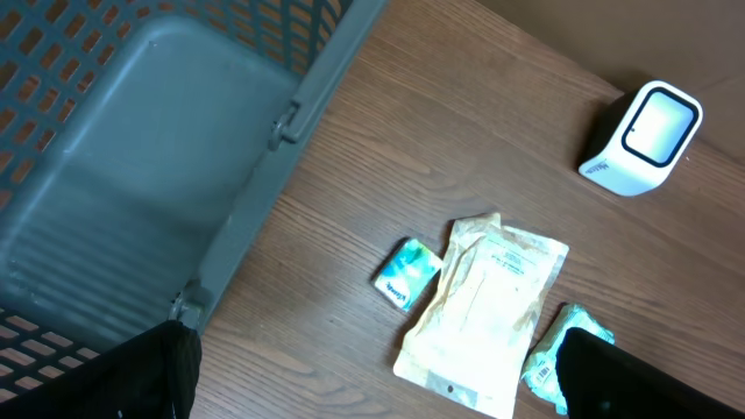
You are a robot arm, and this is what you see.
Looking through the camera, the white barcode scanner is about 18.1 inches away.
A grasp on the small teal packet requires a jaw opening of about 2.9 inches.
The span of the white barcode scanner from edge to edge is 3.4 inches.
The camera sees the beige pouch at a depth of 17.3 inches.
